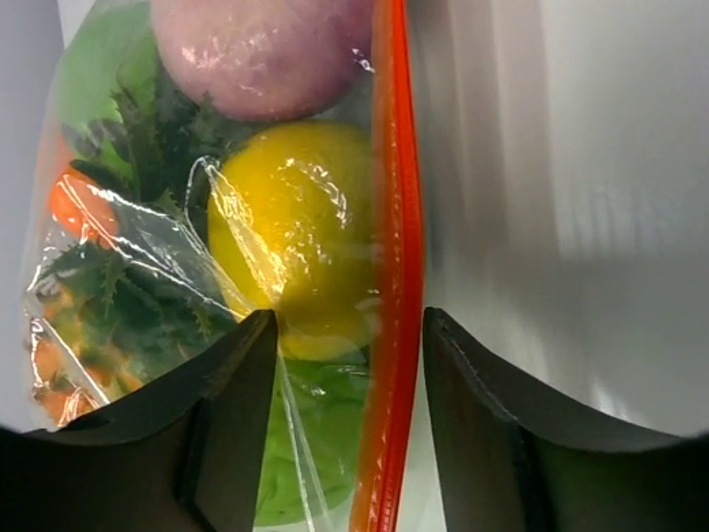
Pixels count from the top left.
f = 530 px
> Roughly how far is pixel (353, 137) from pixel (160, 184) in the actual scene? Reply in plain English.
Close to 6.5cm.
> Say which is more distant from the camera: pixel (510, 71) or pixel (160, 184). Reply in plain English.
Pixel (160, 184) is further.
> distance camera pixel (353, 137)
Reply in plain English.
Maybe 14.0cm.
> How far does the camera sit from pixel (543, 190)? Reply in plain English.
The depth is 13.6cm.
